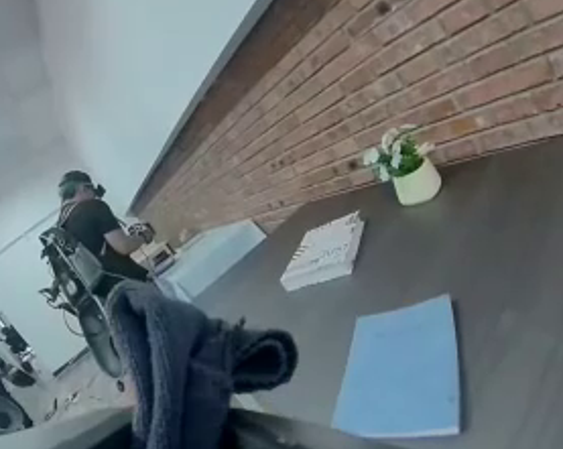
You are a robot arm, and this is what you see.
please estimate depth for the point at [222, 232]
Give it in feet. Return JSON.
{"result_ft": 6.4}
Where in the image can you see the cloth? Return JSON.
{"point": [173, 397]}
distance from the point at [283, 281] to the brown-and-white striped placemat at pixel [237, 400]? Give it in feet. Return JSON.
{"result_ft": null}
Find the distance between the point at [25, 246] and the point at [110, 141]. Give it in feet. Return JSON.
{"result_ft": 8.2}
